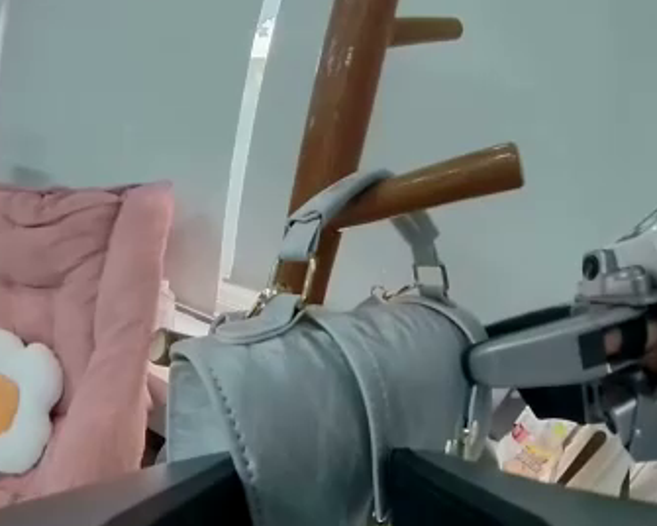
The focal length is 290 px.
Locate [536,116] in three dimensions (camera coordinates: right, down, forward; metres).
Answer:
(0.401, -0.297, 0.496)

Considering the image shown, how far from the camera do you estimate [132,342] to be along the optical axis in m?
0.446

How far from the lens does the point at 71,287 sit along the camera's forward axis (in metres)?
0.542

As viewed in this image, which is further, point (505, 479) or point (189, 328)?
point (189, 328)

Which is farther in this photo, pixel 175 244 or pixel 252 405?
pixel 175 244

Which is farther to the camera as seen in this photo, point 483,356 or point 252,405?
point 483,356

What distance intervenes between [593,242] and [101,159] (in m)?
1.344

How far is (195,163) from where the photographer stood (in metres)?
0.714

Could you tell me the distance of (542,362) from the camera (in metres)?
0.131

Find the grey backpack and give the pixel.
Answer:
(326, 368)

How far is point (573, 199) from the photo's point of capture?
0.507m

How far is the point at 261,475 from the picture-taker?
0.219ft

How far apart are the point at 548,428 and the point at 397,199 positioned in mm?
858

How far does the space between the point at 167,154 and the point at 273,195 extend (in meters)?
0.340

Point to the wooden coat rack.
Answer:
[365,24]

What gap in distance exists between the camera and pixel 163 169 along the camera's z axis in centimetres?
74.6

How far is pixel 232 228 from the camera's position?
2.378ft

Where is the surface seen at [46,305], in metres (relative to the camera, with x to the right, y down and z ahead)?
(-0.641, 0.073, 0.512)

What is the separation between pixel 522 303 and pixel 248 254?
25.70 inches
